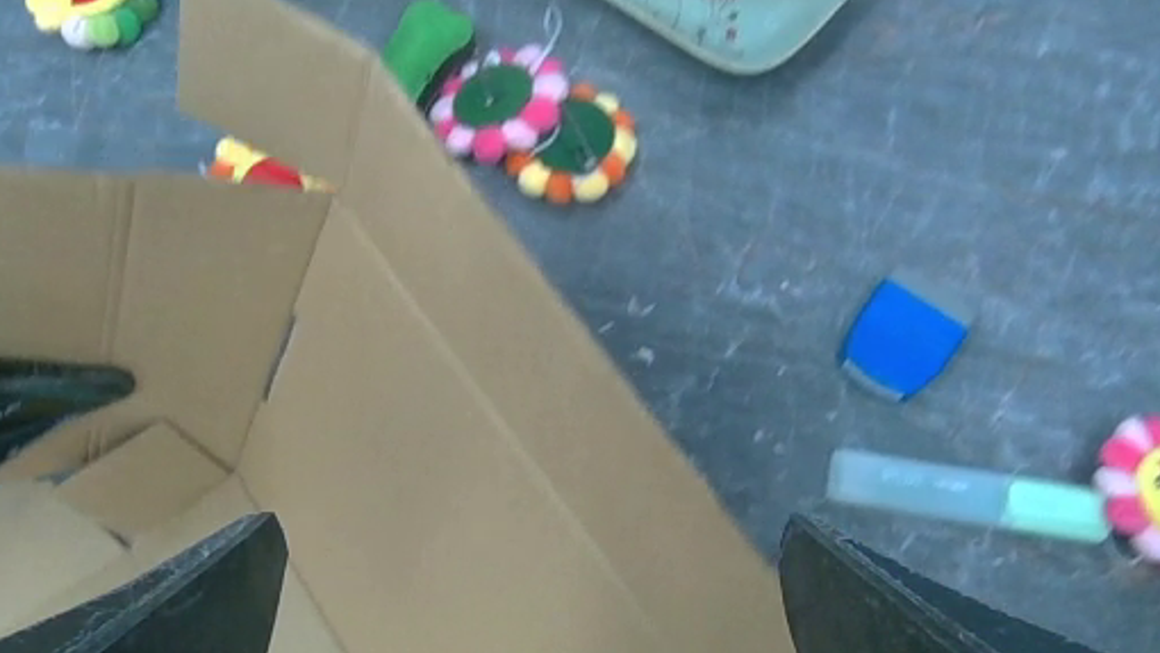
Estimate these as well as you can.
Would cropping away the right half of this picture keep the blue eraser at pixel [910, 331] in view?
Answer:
No
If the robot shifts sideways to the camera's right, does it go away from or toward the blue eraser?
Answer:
Toward
